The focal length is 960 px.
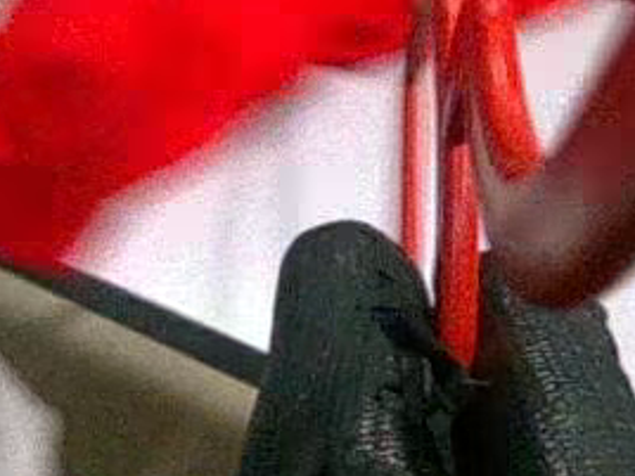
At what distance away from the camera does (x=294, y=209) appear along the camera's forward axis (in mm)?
322

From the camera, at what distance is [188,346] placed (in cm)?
27.6

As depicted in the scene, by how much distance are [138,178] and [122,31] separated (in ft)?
0.177

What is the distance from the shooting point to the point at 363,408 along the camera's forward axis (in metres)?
0.064

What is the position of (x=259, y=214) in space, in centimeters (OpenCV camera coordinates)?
(-1.9, -0.8, 31.8)

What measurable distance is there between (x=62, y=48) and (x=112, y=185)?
4.8 cm

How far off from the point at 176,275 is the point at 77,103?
68mm

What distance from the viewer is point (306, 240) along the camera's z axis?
0.086 meters

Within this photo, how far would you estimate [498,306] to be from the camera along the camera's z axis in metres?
0.075

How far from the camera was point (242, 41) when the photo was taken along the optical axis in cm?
36.3

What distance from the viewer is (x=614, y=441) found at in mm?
64

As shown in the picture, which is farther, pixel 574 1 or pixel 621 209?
pixel 574 1

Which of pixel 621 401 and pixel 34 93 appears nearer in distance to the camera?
pixel 621 401

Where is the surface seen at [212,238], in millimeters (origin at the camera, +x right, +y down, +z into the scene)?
(-33, -1, 304)

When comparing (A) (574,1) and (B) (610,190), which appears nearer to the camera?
(B) (610,190)

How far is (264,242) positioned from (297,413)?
240mm

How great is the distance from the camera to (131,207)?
31.4 cm

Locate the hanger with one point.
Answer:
(444, 86)
